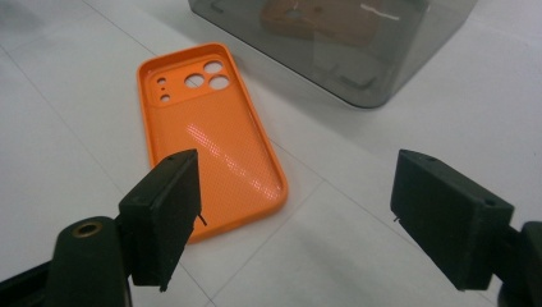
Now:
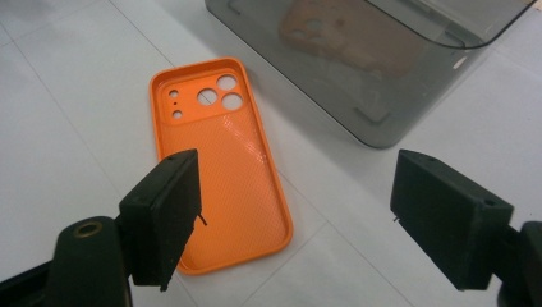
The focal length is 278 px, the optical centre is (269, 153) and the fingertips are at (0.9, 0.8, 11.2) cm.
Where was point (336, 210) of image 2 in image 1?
[332, 169]
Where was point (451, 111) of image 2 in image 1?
[437, 71]
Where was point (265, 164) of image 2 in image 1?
[257, 135]
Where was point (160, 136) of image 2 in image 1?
[148, 117]
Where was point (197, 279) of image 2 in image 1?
[190, 248]
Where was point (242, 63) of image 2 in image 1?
[227, 47]
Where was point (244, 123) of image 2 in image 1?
[232, 99]
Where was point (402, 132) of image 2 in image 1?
[389, 92]
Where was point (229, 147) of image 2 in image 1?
[218, 121]
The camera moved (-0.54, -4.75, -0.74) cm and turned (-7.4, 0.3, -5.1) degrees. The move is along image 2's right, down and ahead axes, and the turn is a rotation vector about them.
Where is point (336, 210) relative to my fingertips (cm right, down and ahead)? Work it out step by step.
In image 1: (332, 169)
Lens distortion: small
Corrected for the turn = (332, 169) rotated by (7.4, -0.3, 5.1) degrees = (330, 139)
Disparity in y = 139 - 210 = -71 px
Pixels from centre = 139 - 153 = -14 px
Depth = (focal length · move down - pixels from centre · move ahead) / disparity = (278 · (-4.75) - (-14) · (-0.74)) / (-71) = (-1320.5 - 10.36) / (-71) = -1330.86 / (-71) = 18.7 cm
Right of the camera = (x - centre x) · depth / focal length = (336 - 269) · 18.7 / 278 = 4.5 cm
Down from the camera = (y - centre y) · depth / focal length = (210 - 153) · 18.7 / 278 = 3.8 cm
Offset = (right, down, depth) - fingertips = (4.5, 3.8, 18.7) - (0.9, 0.8, 11.2) = (3.6, 3.0, 7.5) cm
Between the fingers? no
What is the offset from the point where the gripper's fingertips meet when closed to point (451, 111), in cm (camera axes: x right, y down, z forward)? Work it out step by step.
In image 1: (437, 71)
Lens distortion: small
Corrected for the turn = (437, 71) rotated by (7.4, -0.3, 5.1) degrees = (451, 47)
Disparity in y = 47 - 111 = -64 px
Pixels from centre = 47 - 153 = -106 px
Depth = (focal length · move down - pixels from centre · move ahead) / disparity = (278 · (-4.75) - (-106) · (-0.74)) / (-64) = (-1320.5 - 78.44) / (-64) = -1398.94 / (-64) = 21.9 cm
Right of the camera ≈ 14.5 cm
Down from the camera ≈ -3.3 cm
Offset = (right, down, depth) - fingertips = (14.5, -3.3, 21.9) - (0.9, 0.8, 11.2) = (13.6, -4.1, 10.7) cm
Between the fingers? no
